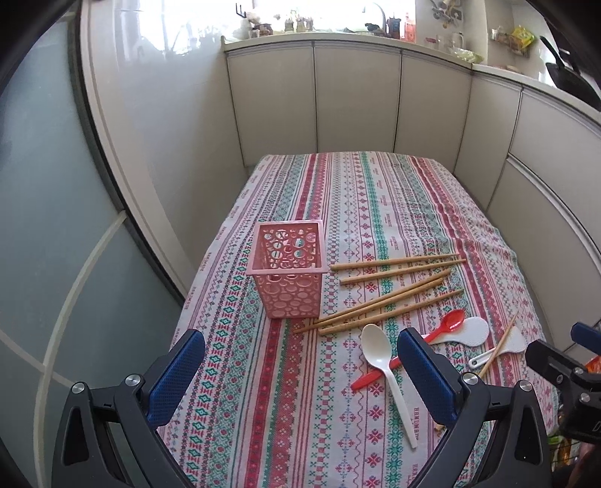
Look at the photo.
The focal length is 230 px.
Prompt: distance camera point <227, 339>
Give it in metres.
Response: Roughly 0.279 metres from the viewpoint.

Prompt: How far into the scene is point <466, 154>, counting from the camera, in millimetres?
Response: I'd say 911 millimetres.

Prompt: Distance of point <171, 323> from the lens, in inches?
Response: Approximately 17.0 inches.

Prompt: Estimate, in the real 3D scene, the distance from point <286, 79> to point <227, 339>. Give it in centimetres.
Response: Best guess: 109.1 centimetres.

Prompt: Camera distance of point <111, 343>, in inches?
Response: Around 10.0 inches.

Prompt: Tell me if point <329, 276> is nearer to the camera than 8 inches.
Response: No

